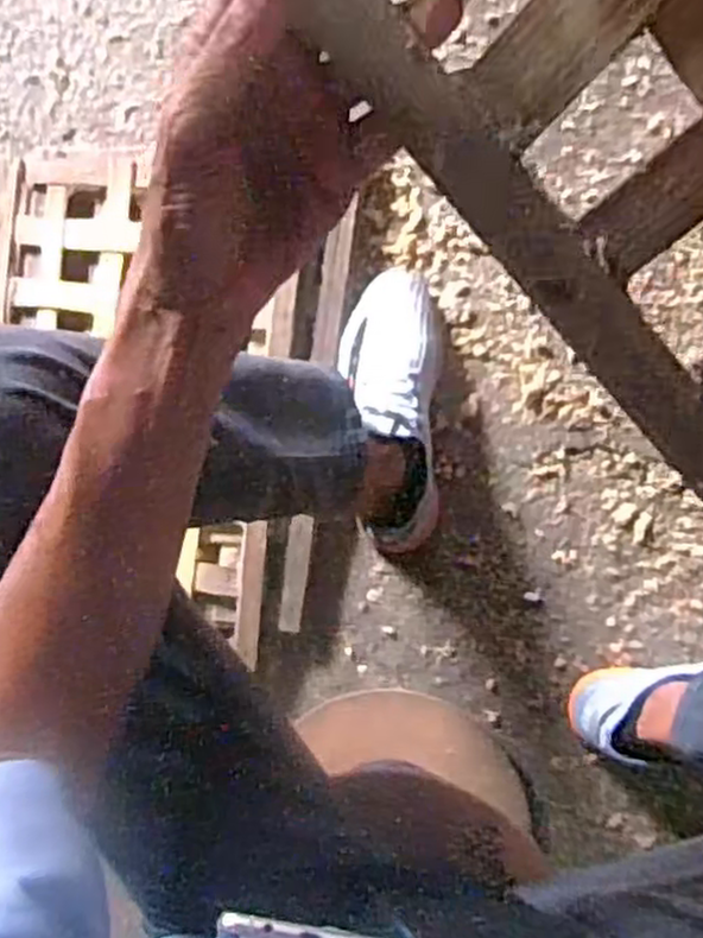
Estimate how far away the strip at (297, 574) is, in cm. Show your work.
Edges: (303, 515), (287, 633)
Actual span ≈ 12.5 cm
Span in pixels = √((303 − 287)² + (633 − 515)²) = 119 px
Focal length ≈ 850 px
Distance from the camera = focal length × actual span ÷ span in pixels = 850 × 12.5 ÷ 119 = 89.3 cm
